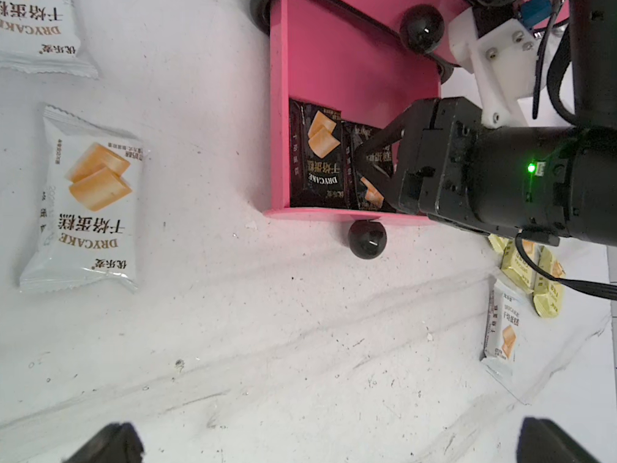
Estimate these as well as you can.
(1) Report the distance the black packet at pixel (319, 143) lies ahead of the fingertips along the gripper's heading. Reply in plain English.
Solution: 22.5 cm ahead.
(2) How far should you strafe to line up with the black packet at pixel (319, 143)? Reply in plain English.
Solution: 0.7 cm right, roughly.
